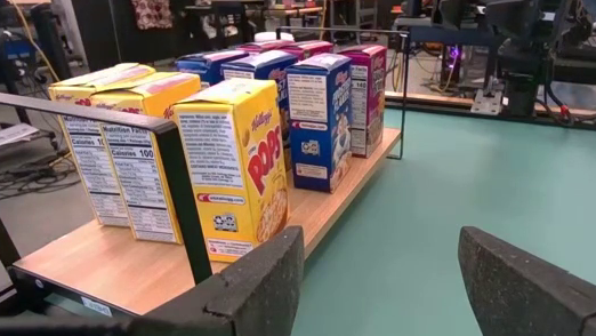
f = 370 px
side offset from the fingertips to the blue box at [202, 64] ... 15.6 cm to the left
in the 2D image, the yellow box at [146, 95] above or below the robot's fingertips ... above
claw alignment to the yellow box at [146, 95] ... 14.7 cm to the left, 2.3 cm up
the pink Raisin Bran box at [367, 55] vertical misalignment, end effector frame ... 4.3 cm up
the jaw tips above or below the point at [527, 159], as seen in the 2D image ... below
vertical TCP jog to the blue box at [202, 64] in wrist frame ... 3.6 cm up
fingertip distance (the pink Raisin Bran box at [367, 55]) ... 32.2 cm
